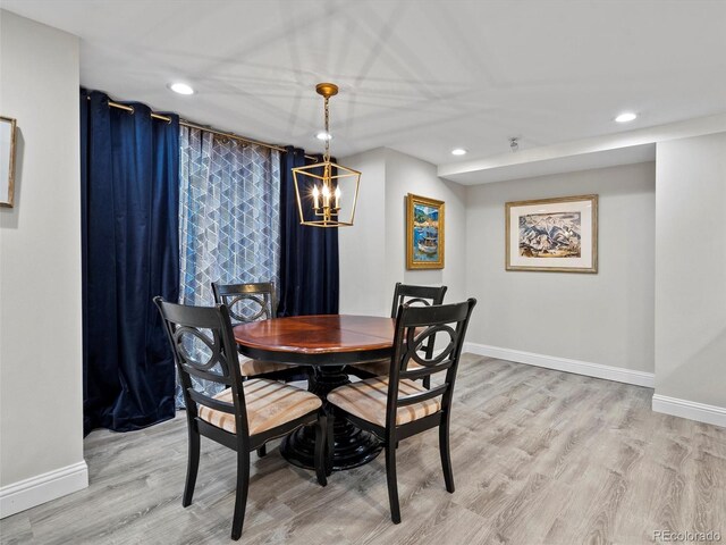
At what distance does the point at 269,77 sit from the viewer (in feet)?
7.74

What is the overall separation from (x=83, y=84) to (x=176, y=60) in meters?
0.78

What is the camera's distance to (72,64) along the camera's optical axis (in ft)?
6.35

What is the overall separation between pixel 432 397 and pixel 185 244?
2.29m

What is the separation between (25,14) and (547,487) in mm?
3476

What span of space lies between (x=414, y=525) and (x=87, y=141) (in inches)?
116

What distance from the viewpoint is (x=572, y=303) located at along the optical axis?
414 cm

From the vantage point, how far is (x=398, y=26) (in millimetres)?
1845

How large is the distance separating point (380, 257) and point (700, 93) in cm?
263

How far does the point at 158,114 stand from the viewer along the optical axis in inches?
112

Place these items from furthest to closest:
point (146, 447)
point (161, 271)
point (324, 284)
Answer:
1. point (324, 284)
2. point (161, 271)
3. point (146, 447)

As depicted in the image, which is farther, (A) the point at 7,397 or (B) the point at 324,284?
(B) the point at 324,284

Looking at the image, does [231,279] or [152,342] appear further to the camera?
[231,279]

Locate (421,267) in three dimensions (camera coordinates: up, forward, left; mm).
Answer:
(56, 4172, -644)

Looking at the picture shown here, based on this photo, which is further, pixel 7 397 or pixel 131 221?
pixel 131 221

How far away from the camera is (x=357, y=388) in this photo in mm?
2035

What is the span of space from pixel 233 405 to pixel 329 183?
1383 millimetres

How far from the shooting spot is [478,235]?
488cm

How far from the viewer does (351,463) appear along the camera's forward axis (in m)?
2.19

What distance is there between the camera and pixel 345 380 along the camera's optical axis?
2.42 m

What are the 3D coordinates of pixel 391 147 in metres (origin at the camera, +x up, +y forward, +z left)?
(1.25, 3.76, -0.29)

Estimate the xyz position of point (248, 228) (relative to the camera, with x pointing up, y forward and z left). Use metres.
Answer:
(0.40, 3.46, 1.04)

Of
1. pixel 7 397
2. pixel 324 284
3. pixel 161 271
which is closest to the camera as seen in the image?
pixel 7 397
